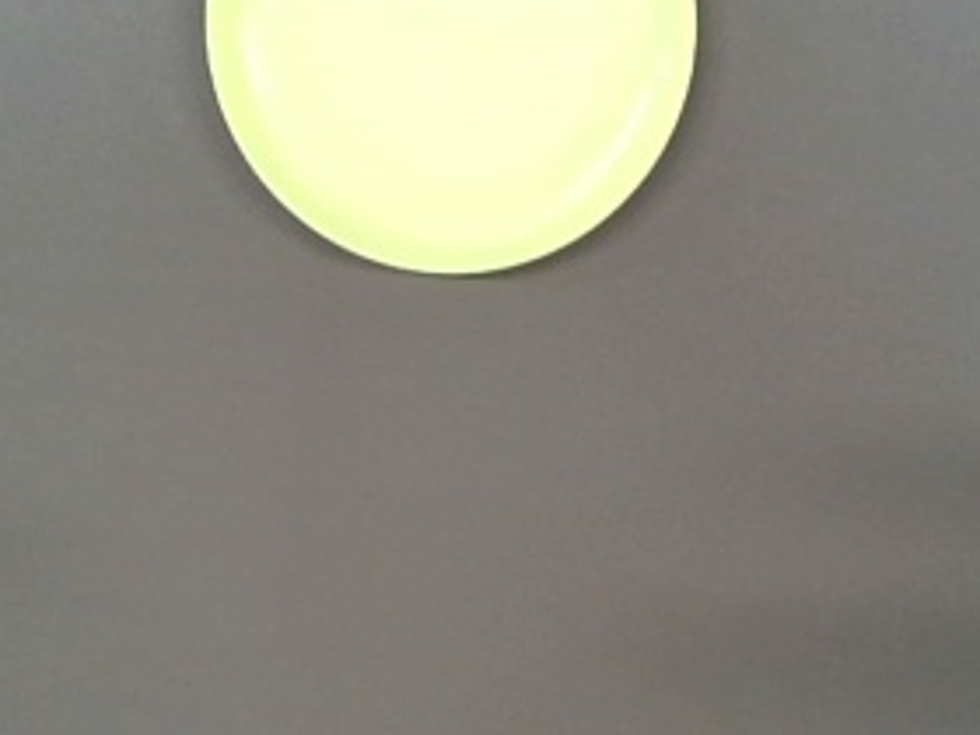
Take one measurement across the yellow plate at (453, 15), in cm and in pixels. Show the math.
Actual size ≈ 18.6 cm
Edges: (208, 21), (694, 21)
Size in the image = 694 - 208 = 486 px
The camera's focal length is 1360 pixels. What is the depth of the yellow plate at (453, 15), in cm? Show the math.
Depth = focal length × actual size / size in the image = 1360 × 18.6 / 486 = 52.0 cm
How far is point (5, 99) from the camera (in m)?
0.540
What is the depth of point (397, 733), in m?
0.595
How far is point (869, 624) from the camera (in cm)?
57.8
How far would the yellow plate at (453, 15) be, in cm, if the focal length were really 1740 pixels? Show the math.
Depth = focal length × actual size / size in the image = 1740 × 18.6 / 486 = 66.6 cm
